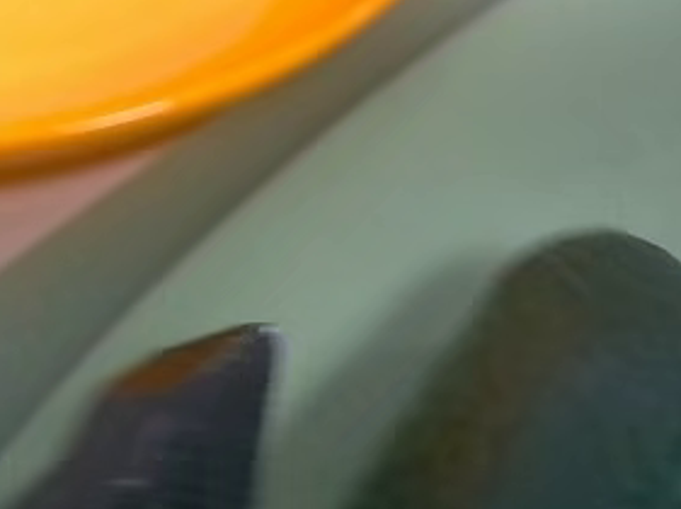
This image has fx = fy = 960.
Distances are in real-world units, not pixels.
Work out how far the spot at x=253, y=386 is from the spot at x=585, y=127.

86 millimetres.

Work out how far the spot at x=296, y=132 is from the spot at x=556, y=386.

79 millimetres.

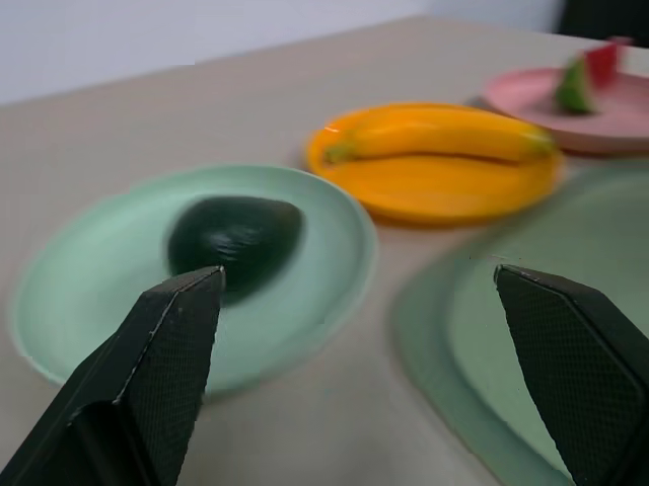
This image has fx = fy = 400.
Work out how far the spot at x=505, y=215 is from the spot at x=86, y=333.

252 millimetres.

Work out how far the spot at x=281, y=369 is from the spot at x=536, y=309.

125 millimetres.

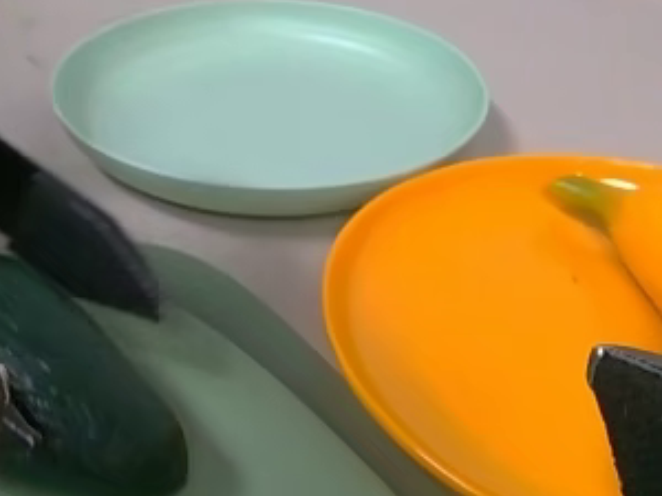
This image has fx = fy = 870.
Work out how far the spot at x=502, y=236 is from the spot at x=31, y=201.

170 millimetres.

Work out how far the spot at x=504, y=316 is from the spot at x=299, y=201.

86 millimetres.

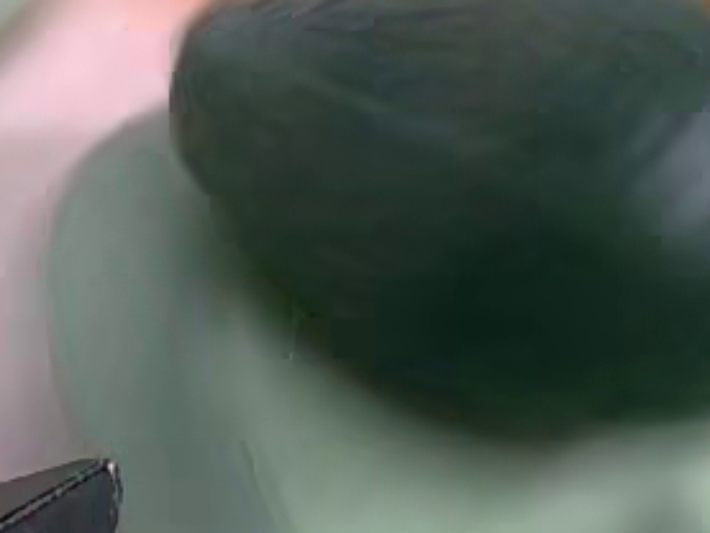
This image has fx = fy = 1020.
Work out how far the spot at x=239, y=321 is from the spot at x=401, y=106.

38 millimetres.

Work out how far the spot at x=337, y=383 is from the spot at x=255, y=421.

11 millimetres.

